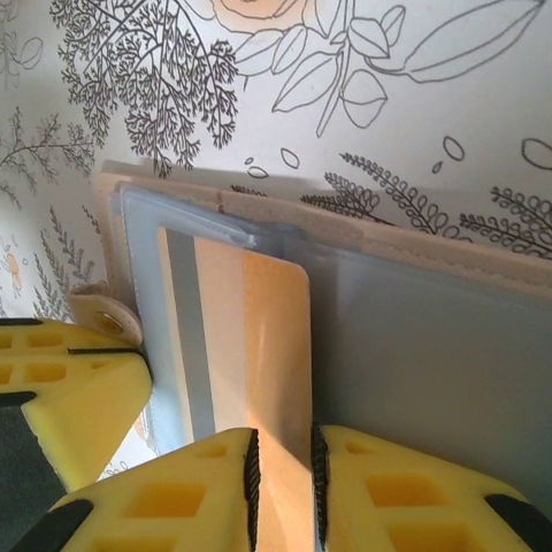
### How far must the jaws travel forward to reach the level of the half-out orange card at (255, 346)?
16 millimetres or so.

